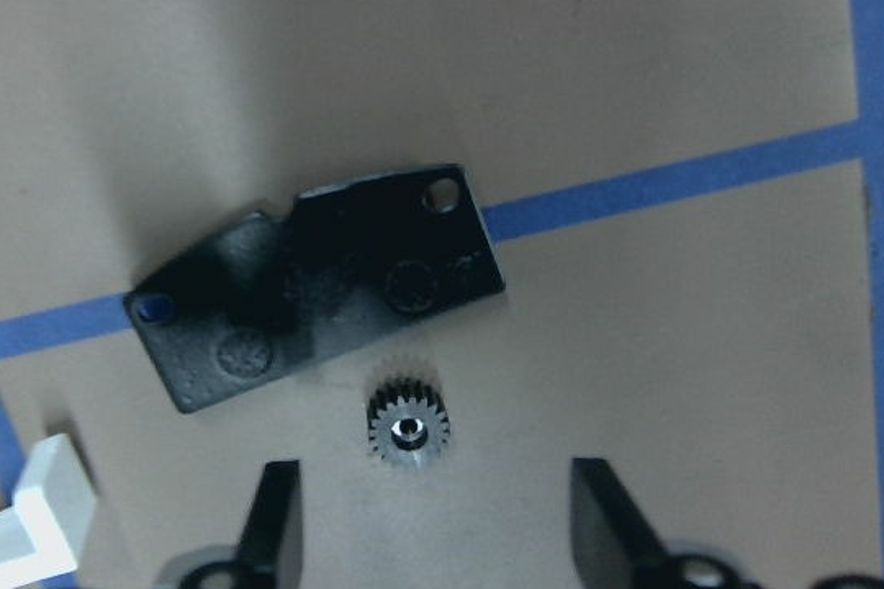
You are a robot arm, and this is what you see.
From the fingertips, the distance to the small silver toothed bearing gear comes to 4.1 cm.
